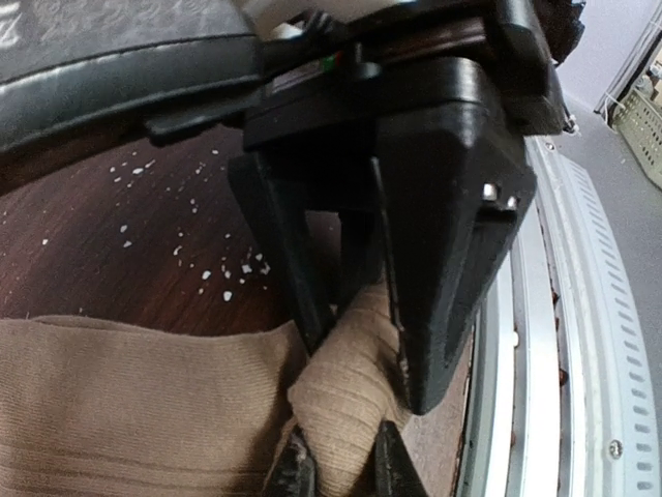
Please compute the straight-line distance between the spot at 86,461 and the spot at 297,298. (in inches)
3.6 in

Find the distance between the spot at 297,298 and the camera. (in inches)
4.3 in

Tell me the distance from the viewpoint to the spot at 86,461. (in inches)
3.1 in

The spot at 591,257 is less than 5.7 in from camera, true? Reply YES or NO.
NO

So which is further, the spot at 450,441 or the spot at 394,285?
the spot at 450,441

